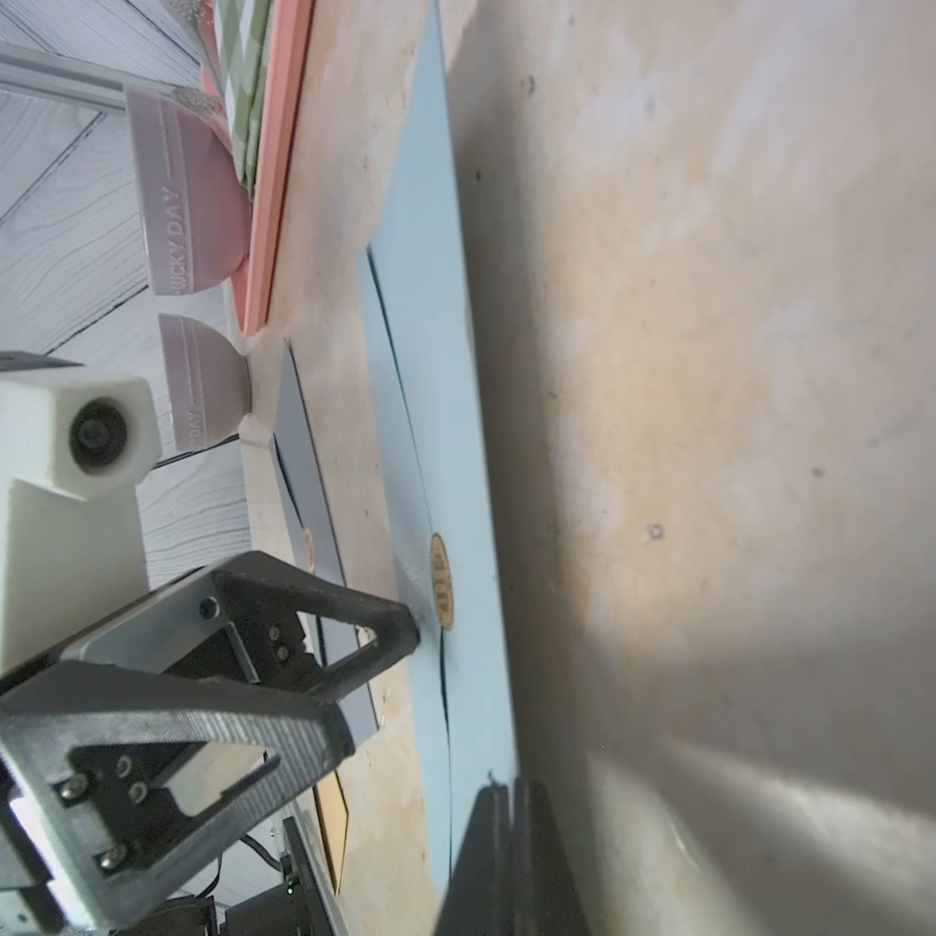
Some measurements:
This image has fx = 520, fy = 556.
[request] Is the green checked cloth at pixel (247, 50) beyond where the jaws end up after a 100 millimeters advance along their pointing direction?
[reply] yes
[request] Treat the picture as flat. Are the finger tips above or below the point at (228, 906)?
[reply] above
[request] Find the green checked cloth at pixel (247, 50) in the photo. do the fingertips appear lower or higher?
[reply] lower
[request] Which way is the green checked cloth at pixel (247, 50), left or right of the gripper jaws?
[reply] left
